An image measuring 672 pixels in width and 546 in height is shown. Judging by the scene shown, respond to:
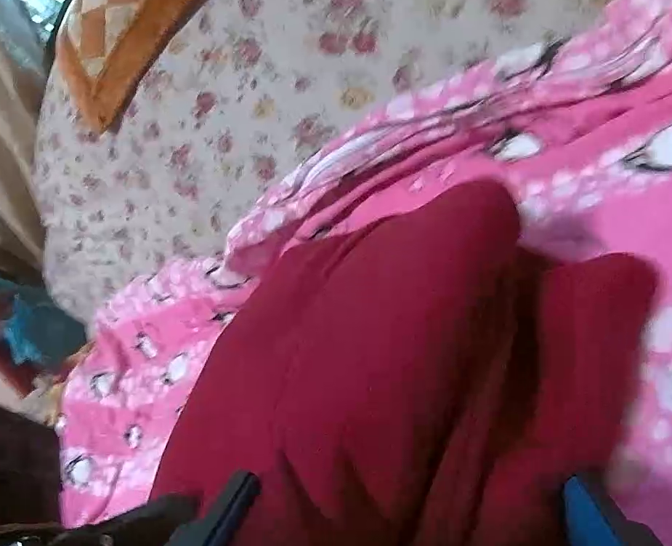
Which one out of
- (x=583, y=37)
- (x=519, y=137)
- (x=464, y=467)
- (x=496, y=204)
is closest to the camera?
(x=464, y=467)

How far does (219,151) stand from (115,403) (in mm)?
411

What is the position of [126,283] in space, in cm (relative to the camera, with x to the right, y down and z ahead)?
(-34.3, 0.3, 68.0)

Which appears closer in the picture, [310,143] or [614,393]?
[614,393]

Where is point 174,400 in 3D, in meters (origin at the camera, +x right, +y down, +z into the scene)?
(-0.196, 0.143, 0.495)

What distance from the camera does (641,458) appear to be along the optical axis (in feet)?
0.325

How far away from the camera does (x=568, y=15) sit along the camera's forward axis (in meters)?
0.235

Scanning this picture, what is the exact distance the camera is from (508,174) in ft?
0.847

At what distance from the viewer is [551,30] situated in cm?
24.5

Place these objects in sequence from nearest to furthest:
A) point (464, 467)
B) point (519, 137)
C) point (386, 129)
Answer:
point (464, 467)
point (519, 137)
point (386, 129)

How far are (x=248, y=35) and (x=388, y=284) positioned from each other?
0.354 m

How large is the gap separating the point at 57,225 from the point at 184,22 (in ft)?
1.730

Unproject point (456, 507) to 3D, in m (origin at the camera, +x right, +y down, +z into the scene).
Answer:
(0.031, 0.062, 0.105)

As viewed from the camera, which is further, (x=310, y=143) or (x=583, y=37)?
(x=310, y=143)

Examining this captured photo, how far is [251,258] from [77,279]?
0.606 m

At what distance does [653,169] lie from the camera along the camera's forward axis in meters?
0.181

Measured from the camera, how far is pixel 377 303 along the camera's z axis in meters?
0.143

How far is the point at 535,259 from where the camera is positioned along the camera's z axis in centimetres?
18.0

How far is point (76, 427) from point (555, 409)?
2.328 feet

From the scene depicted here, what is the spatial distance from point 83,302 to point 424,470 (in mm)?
911

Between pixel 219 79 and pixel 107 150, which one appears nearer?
pixel 219 79

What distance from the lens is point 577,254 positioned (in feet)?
0.588

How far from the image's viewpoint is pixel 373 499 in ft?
0.360
